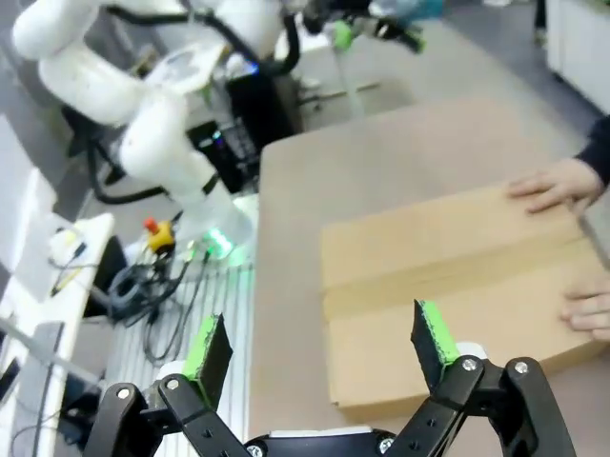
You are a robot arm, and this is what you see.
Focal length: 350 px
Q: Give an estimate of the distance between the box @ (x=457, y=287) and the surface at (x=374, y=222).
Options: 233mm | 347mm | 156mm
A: 156mm
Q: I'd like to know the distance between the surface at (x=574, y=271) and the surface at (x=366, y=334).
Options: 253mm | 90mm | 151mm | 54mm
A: 253mm
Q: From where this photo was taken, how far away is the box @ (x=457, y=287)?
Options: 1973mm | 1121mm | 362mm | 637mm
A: 362mm
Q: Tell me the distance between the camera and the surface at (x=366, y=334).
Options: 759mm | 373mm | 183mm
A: 373mm
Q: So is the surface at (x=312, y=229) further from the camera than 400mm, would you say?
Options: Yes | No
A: Yes
